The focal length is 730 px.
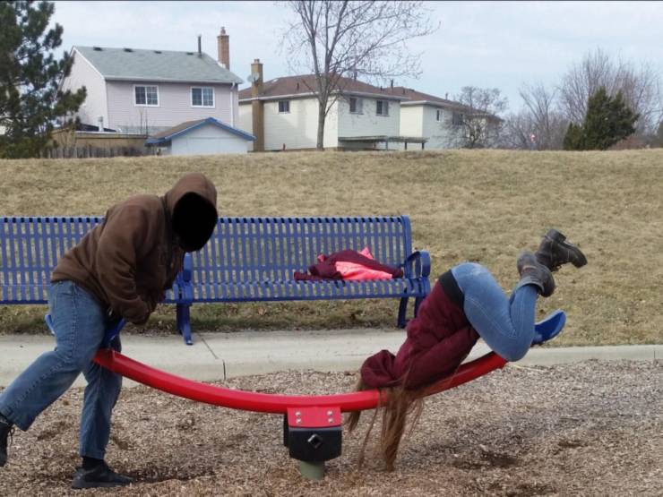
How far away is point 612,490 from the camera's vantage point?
3.35 m

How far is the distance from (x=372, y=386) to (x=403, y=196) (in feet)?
25.7

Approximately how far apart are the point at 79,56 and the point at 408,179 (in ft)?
106

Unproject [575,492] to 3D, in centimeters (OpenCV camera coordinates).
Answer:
(112, 111, 334)

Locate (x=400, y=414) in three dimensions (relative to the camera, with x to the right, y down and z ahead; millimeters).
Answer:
(323, 782, 3447)

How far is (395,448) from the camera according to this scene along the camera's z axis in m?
3.55

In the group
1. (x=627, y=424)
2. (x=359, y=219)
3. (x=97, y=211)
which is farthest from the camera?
(x=97, y=211)

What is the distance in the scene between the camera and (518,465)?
3.74 meters

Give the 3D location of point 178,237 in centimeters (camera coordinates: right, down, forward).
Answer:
(-67, -5, 322)

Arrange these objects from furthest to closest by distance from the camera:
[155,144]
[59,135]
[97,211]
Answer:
1. [155,144]
2. [59,135]
3. [97,211]

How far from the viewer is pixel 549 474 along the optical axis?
357 centimetres

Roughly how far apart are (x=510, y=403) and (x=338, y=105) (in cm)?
3885

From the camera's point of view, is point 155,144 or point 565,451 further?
point 155,144

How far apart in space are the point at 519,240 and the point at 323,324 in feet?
12.0

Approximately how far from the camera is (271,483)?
11.0 ft

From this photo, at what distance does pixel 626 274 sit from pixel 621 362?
2857 millimetres

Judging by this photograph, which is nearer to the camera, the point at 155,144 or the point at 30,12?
the point at 30,12

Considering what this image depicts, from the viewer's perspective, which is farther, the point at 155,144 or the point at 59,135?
the point at 155,144

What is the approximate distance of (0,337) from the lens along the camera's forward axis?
5.88 metres

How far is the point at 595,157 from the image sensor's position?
46.7ft

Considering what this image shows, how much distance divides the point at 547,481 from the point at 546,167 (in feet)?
34.1

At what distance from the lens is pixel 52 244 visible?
595 centimetres

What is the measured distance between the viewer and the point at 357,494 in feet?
10.5
